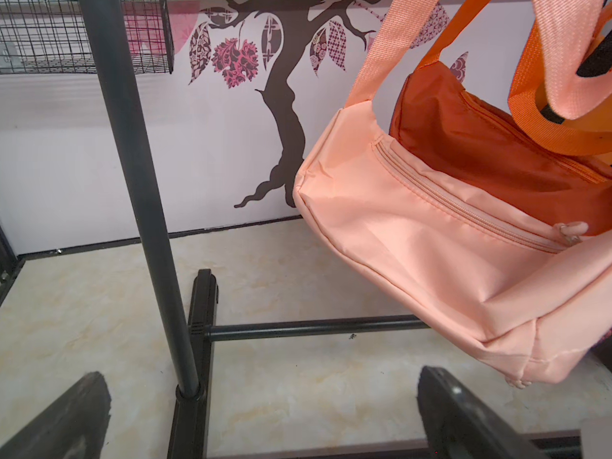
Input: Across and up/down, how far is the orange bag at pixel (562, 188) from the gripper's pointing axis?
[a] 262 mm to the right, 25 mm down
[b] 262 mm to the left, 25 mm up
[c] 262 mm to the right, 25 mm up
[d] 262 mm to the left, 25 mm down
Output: a
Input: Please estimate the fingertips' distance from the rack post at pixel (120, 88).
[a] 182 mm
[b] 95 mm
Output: a
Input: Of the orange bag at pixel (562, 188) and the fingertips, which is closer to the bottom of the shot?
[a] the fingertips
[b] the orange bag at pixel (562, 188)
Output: a
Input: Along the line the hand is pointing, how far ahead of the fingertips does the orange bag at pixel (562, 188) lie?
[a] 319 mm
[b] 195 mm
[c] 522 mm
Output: b
